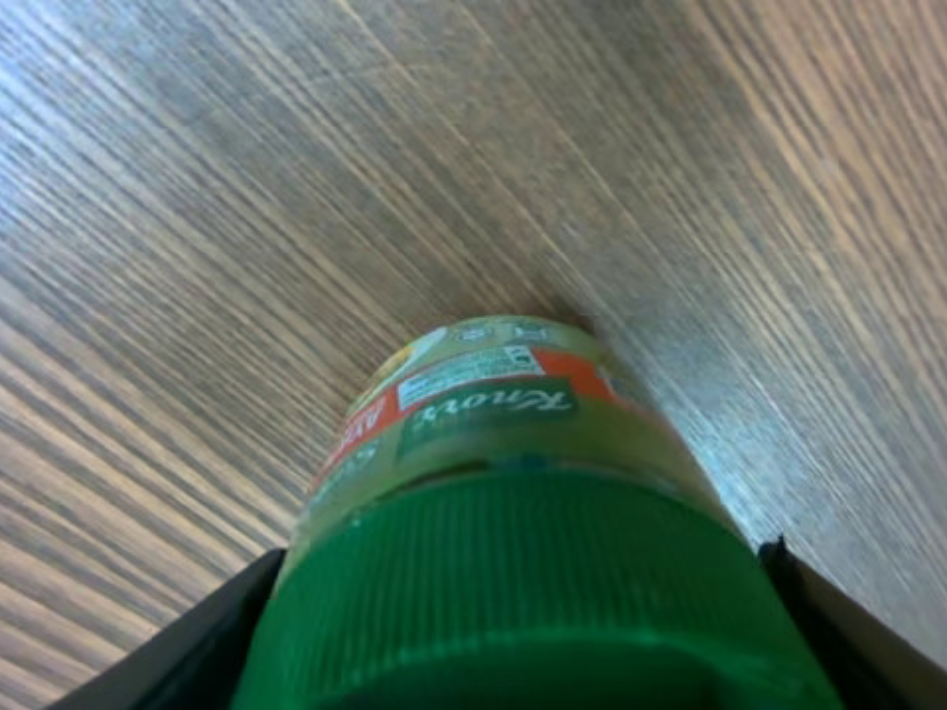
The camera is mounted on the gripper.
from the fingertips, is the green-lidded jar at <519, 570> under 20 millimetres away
No

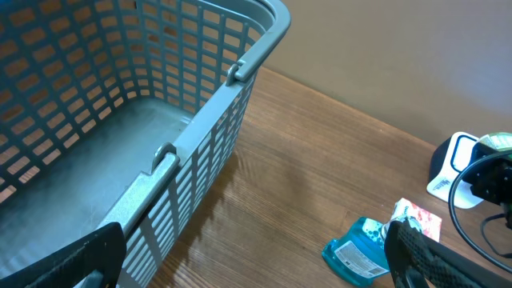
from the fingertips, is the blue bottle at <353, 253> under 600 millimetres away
Yes

